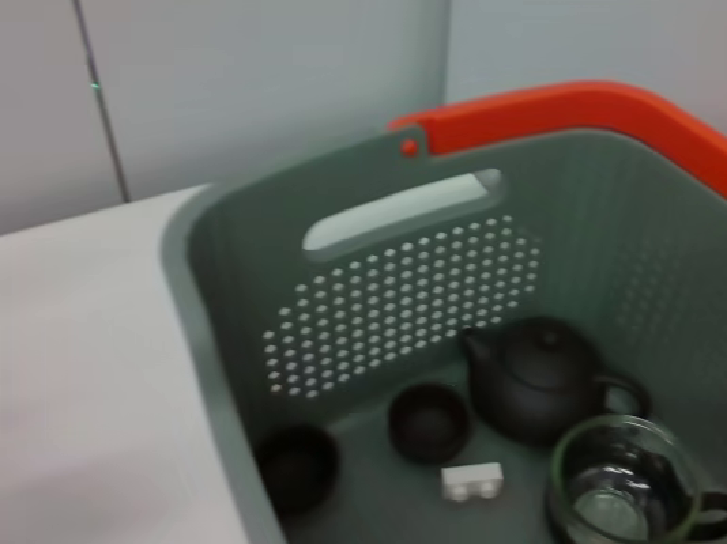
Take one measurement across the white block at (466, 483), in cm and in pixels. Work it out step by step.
Physical size ≈ 3.3 cm
Edges: (443, 486), (502, 479)
Size in pixels = sqrt((502 - 443)^2 + (486 - 479)^2) = 59 px
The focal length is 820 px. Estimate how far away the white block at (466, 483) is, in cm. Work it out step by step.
Depth = focal length * physical size / size in pixels = 820 * 3.3 / 59 = 45.9 cm
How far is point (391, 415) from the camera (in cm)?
46.6
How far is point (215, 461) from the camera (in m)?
0.463
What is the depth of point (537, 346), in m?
0.469
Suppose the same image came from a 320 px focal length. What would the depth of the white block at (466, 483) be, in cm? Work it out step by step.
Depth = focal length * physical size / size in pixels = 320 * 3.3 / 59 = 17.9 cm
